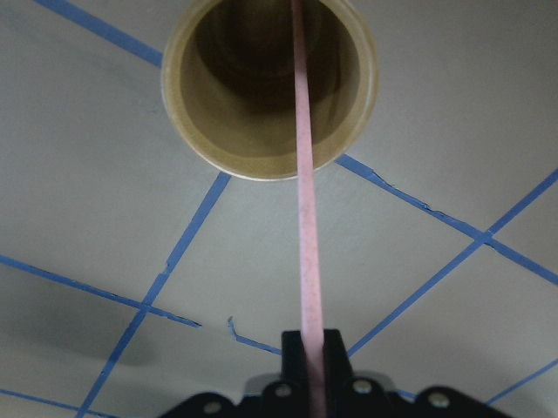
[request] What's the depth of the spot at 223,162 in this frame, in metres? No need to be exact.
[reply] 0.18 metres
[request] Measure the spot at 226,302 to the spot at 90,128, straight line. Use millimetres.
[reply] 214 millimetres
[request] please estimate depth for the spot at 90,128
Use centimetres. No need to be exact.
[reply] 30 centimetres
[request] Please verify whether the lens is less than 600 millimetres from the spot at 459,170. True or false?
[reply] True
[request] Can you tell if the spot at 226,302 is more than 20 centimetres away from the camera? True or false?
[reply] True
